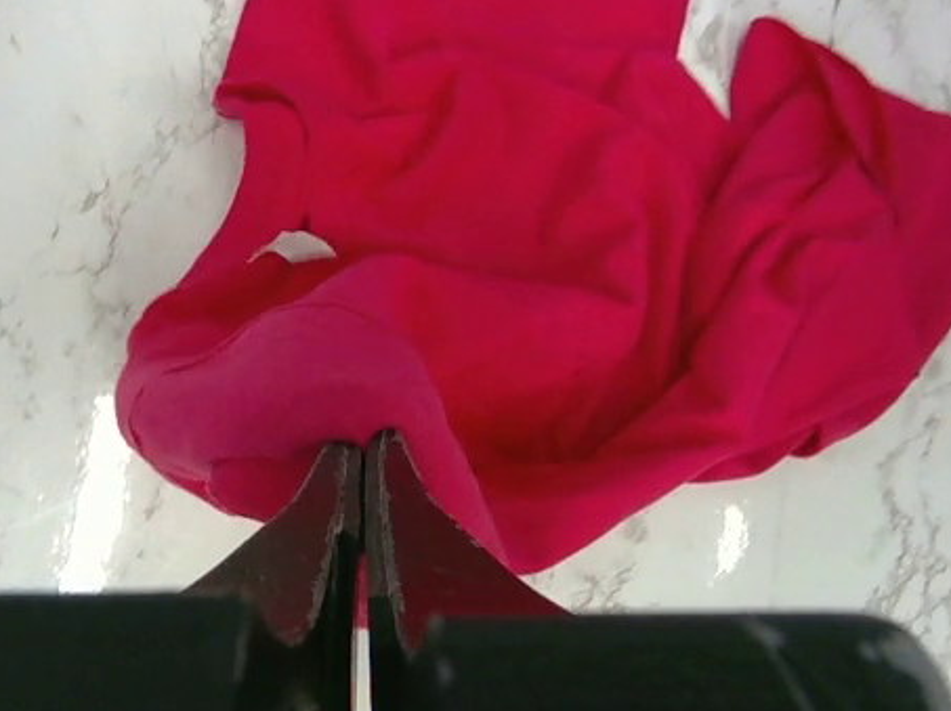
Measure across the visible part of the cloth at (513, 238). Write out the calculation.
Real size ≈ 34.7 cm
Edges: (235, 37), (811, 454)
Size in the image = √((811 - 235)² + (454 - 37)²) = 711 px
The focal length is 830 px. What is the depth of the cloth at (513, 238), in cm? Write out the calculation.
Depth = focal length · real size / size in the image = 830 · 34.7 / 711 = 40.5 cm
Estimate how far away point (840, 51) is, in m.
0.454
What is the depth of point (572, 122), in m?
0.407
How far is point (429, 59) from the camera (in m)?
0.396
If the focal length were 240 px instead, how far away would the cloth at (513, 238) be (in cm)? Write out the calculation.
Depth = focal length · real size / size in the image = 240 · 34.7 / 711 = 11.7 cm
